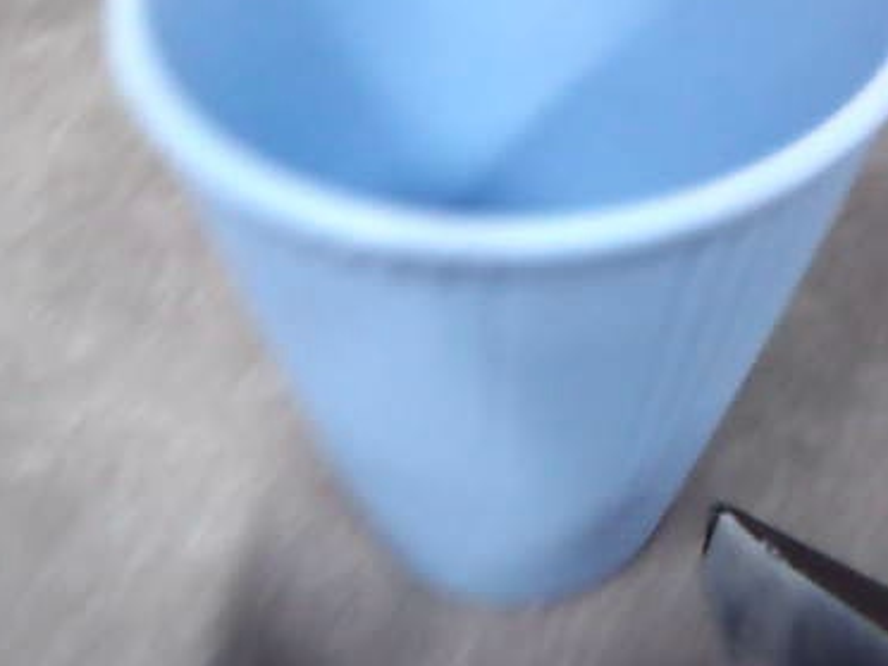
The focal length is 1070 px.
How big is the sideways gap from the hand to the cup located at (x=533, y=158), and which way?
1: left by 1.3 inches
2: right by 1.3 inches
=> 2
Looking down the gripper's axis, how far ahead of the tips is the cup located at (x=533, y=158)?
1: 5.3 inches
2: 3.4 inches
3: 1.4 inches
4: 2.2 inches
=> 4
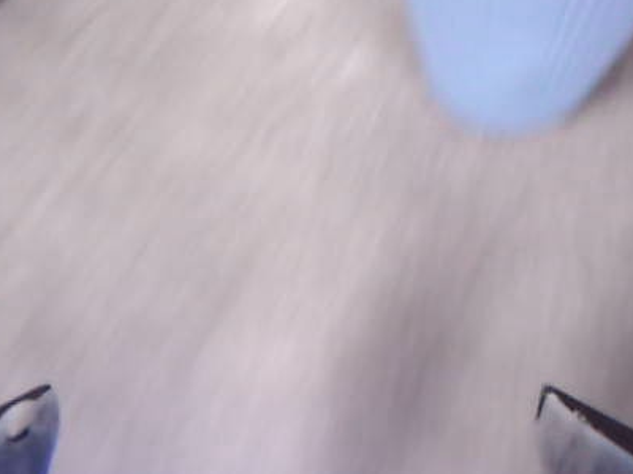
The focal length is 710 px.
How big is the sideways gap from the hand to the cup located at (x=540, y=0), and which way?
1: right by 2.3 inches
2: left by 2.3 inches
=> 1
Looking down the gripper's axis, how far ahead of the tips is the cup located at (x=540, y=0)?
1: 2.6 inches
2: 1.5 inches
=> 1
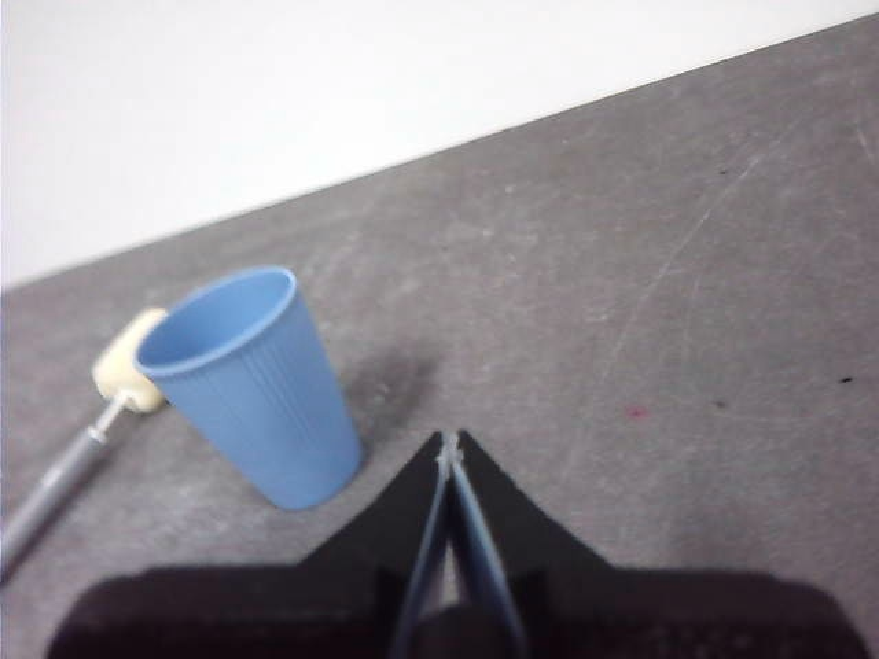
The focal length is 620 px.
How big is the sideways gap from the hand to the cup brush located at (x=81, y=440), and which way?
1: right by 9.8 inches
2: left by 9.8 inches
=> 2
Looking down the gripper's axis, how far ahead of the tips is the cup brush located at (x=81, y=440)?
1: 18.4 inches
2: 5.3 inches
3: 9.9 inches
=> 3
